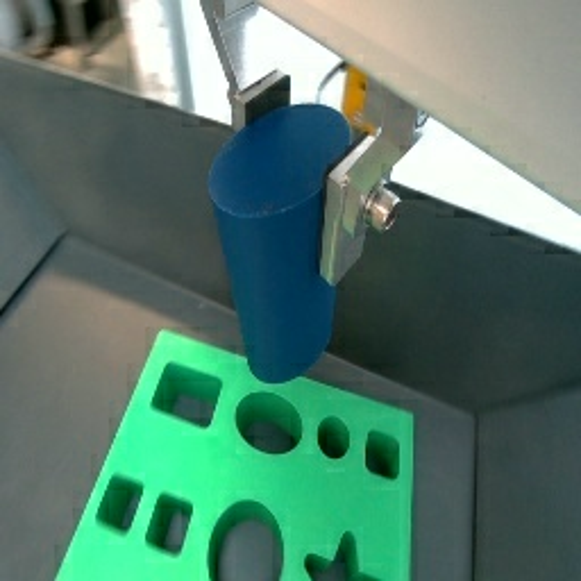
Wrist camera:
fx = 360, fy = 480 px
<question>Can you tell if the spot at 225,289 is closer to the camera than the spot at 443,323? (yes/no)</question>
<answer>no</answer>
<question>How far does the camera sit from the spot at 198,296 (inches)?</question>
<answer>About 15.8 inches from the camera.</answer>
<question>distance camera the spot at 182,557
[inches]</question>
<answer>It's about 9.5 inches away.</answer>
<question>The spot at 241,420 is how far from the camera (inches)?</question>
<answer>About 12.2 inches from the camera.</answer>
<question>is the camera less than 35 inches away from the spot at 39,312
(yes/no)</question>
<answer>yes</answer>
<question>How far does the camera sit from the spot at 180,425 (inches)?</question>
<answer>The depth is 11.2 inches.</answer>
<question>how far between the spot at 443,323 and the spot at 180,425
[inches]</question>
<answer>It's about 9.3 inches.</answer>
